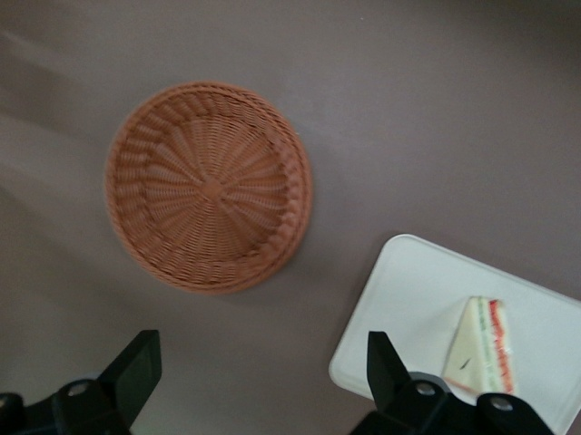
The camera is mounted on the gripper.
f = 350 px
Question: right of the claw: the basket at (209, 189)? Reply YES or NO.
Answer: NO

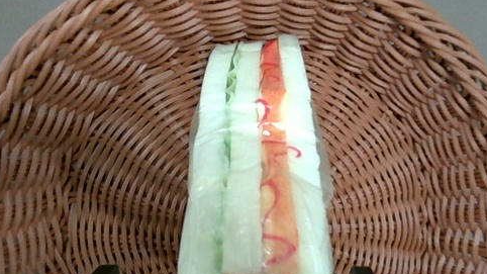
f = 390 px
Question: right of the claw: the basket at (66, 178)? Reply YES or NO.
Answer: NO

